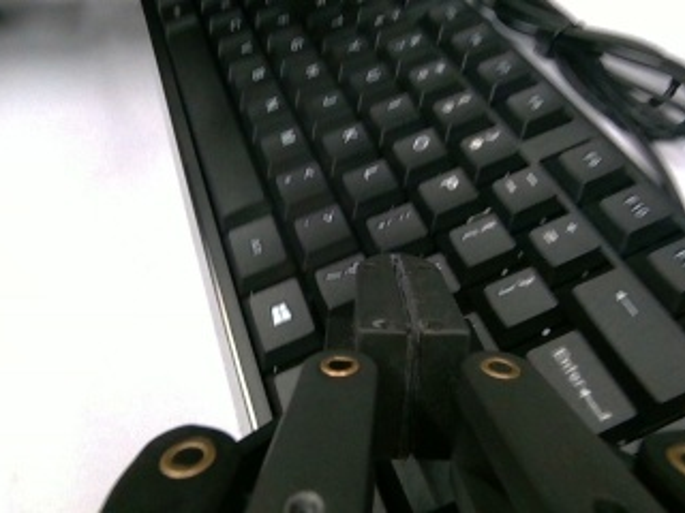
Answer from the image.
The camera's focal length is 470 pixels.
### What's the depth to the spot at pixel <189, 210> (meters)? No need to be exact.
0.17m or so.

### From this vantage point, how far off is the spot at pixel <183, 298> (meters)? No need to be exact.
That's 0.15m.

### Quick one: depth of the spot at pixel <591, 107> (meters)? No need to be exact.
Maybe 0.17m.

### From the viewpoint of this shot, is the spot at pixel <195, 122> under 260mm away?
yes

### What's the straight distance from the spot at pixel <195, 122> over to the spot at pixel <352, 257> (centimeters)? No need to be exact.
roughly 9cm

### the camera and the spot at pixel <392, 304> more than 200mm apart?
no

